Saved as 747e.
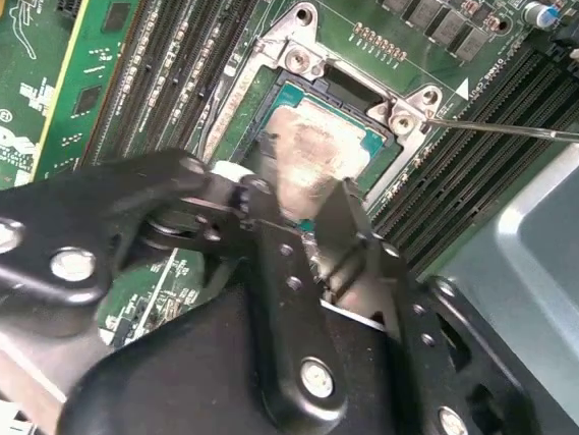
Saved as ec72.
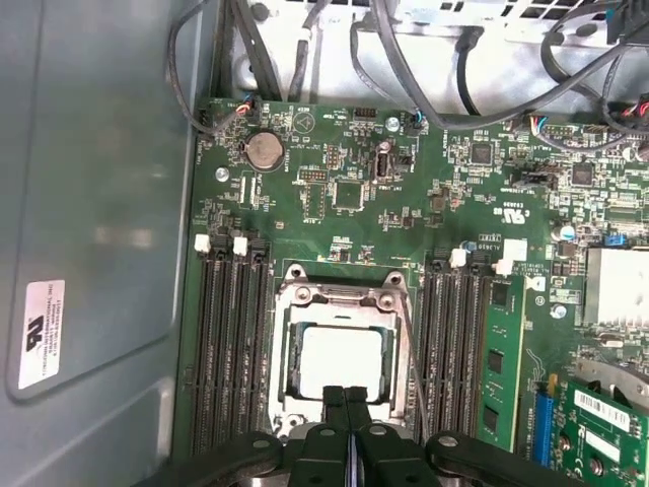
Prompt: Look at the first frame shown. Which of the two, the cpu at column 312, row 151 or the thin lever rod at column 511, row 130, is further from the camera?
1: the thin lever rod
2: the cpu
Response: 2

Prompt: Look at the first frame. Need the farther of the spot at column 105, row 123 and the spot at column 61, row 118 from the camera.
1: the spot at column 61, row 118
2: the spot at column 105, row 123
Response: 2

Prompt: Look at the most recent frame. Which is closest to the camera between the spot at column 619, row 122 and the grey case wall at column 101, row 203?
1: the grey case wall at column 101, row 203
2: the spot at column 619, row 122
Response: 1

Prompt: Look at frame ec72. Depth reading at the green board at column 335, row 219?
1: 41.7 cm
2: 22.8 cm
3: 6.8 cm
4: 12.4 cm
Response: 2

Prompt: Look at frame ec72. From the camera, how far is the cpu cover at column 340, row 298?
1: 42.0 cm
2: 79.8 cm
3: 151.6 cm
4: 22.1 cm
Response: 4

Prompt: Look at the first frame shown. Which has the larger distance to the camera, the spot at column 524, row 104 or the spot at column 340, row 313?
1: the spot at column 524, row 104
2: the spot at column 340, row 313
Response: 1

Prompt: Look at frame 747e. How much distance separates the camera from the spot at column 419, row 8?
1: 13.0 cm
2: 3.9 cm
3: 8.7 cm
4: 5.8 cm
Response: 1

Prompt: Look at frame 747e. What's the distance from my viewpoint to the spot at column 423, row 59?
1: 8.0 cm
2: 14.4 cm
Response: 2

